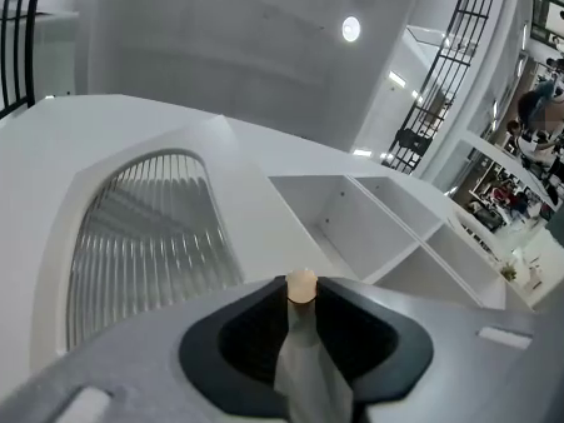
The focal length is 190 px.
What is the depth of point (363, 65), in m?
4.66
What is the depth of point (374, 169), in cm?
180.3
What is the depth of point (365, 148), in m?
5.97
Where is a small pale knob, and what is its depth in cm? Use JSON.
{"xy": [300, 282], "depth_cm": 8.6}
